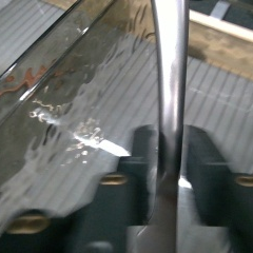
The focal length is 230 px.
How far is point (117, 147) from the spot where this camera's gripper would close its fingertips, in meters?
0.090

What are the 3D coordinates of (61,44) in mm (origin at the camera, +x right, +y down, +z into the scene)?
(-48, -61, 174)

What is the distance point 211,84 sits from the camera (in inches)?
8.68

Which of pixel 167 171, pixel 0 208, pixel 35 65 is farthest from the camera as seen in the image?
pixel 0 208

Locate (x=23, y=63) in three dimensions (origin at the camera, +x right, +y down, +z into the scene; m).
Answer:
(-0.065, -0.040, 0.151)

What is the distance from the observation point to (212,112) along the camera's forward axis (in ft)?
0.681

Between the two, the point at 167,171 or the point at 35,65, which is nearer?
the point at 167,171

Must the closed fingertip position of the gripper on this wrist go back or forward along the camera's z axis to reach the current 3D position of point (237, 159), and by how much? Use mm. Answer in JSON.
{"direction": "forward", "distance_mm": 75}

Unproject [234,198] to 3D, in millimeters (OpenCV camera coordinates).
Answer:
(30, 20, 60)

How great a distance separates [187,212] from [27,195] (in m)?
0.124

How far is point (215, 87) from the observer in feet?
0.718

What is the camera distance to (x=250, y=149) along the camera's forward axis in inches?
7.48

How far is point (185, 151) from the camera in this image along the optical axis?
0.088m

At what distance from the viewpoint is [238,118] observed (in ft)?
0.667

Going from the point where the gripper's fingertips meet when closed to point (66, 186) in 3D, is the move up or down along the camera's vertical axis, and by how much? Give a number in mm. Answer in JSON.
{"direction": "down", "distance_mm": 39}

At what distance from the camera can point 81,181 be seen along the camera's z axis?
187mm

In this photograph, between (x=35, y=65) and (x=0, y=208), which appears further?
(x=0, y=208)

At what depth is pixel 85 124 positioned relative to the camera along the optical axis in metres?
0.208

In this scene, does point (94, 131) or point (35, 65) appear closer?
point (35, 65)

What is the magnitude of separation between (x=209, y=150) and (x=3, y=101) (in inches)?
5.10

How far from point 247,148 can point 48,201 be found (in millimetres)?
170

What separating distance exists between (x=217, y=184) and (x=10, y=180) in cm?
16.2

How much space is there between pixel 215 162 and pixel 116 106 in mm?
152

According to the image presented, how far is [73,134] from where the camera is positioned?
0.667ft

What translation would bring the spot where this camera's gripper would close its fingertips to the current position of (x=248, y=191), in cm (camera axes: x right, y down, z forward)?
(1.6, 1.0, -5.0)

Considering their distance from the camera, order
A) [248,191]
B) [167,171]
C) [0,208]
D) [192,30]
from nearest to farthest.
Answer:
1. [248,191]
2. [167,171]
3. [0,208]
4. [192,30]

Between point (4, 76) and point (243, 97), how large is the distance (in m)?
0.200
